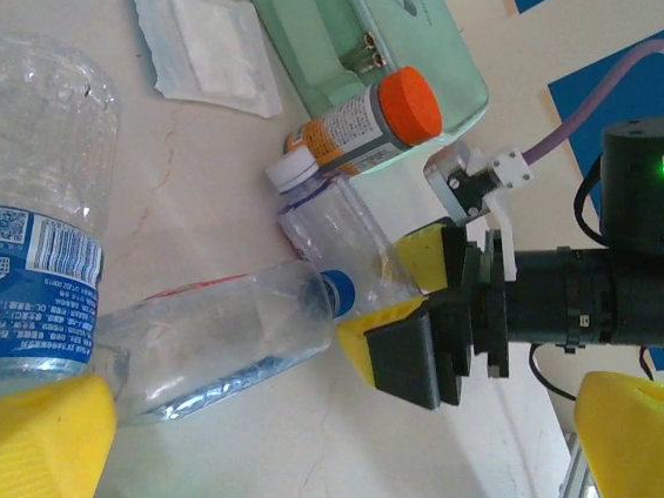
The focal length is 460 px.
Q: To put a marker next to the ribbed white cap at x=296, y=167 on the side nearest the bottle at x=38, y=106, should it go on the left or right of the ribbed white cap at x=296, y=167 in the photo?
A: Left
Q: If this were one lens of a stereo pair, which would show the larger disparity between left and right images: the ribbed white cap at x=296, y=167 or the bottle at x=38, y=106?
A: The bottle
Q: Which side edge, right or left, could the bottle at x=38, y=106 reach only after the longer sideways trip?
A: Right
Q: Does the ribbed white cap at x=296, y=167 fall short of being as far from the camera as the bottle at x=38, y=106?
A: No
